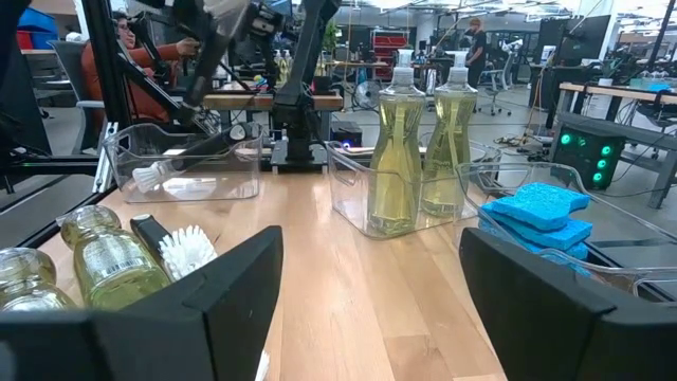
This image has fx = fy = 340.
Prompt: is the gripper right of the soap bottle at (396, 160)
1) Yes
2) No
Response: 2

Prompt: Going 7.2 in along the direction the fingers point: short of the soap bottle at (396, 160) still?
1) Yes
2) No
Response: 1

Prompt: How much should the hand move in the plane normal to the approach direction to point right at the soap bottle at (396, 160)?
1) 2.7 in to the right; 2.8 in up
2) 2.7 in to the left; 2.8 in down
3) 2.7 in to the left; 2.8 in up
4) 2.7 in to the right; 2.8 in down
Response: 4

